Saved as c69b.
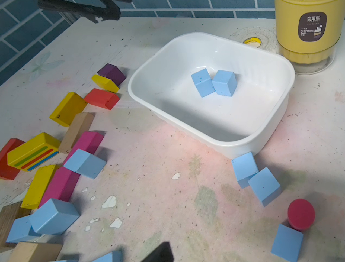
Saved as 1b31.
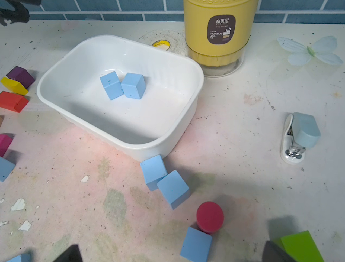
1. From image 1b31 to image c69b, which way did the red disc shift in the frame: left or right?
Right.
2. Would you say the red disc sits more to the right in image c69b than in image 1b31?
Yes.
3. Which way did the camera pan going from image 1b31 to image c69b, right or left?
Left.
